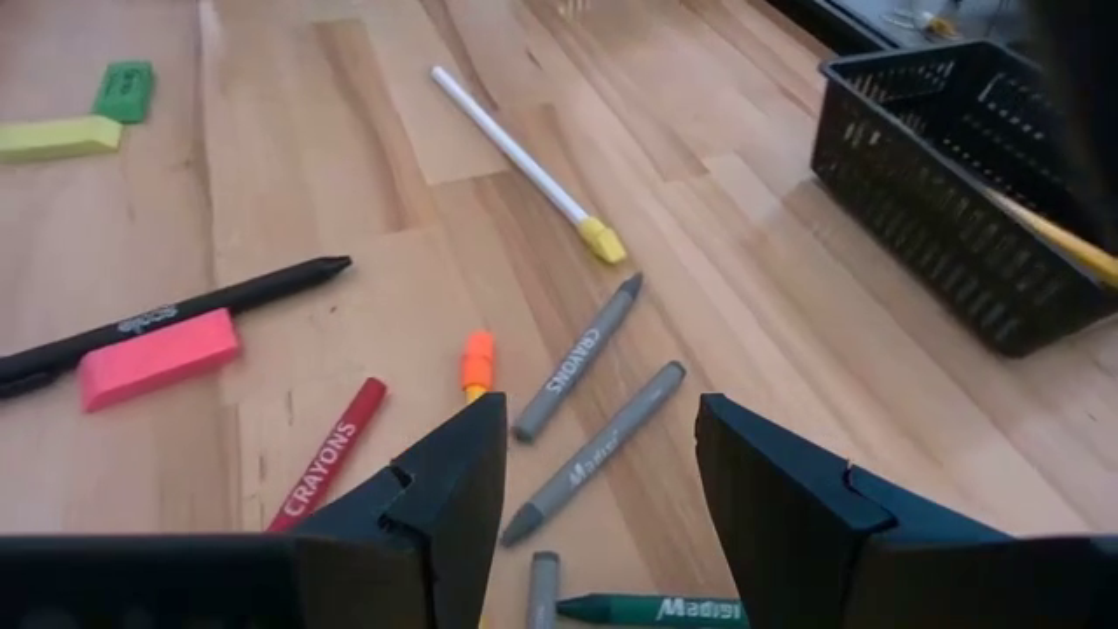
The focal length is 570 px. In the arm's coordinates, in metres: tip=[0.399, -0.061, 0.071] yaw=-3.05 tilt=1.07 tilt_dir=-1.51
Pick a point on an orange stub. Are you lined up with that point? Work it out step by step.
Orange stub: at (476, 366)
Going straight down, the gripper lands at: (577, 554)
Error right in the image ≈ -0.035 m
Error up in the image ≈ 0.058 m
Image right, in the arm's axes = (cos(yaw), sin(yaw)) = (cos(-3.05), sin(-3.05)) = (-0.996, -0.091)
Image up, in the arm's axes = (-sin(yaw), cos(yaw)) = (0.091, -0.996)
Move = error right × image right + error up × image up = -0.035 × (-0.996, -0.091) + 0.058 × (0.091, -0.996) = (0.040, -0.055) m
Target = tip + move = (0.399, -0.061) + (0.040, -0.055) = (0.439, -0.116) m
Distance to move = √(0.040² + (-0.055)²) = 0.068 m
Lined up (within 0.02 m)? 0.068 ≥ 0.02, so no
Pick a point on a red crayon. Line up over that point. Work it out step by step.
Red crayon: at (324, 458)
Going straight down, the gripper lands at: (577, 554)
Error right in the image ≈ -0.079 m
Error up in the image ≈ 0.025 m
Image right, in the arm's axes = (cos(yaw), sin(yaw)) = (cos(-3.05), sin(-3.05)) = (-0.996, -0.091)
Image up, in the arm's axes = (-sin(yaw), cos(yaw)) = (0.091, -0.996)
Move = error right × image right + error up × image up = -0.079 × (-0.996, -0.091) + 0.025 × (0.091, -0.996) = (0.081, -0.018) m
Target = tip + move = (0.399, -0.061) + (0.081, -0.018) = (0.480, -0.079) m
Distance to move = √(0.081² + (-0.018)²) = 0.083 m
Lined up already (within 0.02 m)? 0.083 ≥ 0.02, so no
